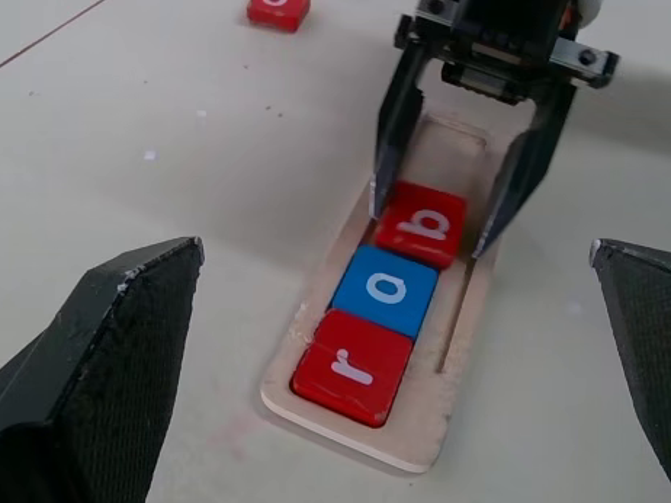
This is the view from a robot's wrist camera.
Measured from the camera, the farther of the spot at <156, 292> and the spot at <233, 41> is the spot at <233, 41>.
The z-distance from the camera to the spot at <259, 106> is 26.6 centimetres.
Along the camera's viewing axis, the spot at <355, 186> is 24.0 centimetres out.
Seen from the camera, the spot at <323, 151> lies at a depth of 25.1 centimetres.
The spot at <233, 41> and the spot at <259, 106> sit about 5.8 centimetres from each other.
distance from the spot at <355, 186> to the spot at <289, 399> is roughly 9.7 centimetres
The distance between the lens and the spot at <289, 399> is 18.1 centimetres.
